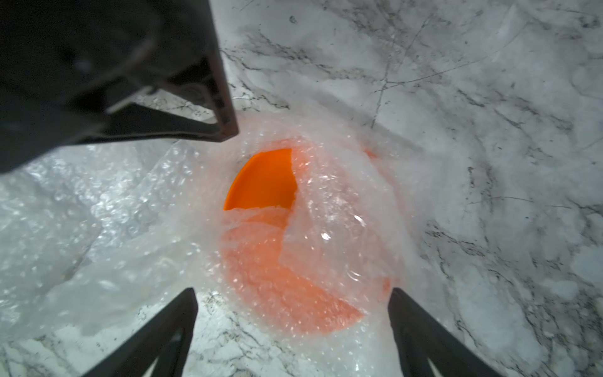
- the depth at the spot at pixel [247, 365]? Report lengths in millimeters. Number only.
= 184
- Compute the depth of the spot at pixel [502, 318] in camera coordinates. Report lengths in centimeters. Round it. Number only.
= 20
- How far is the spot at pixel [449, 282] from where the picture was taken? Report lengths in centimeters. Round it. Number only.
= 20
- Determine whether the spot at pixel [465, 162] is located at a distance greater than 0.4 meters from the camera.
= No
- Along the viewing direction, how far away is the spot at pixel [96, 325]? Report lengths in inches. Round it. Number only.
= 7
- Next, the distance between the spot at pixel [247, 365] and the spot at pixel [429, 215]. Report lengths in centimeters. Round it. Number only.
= 21
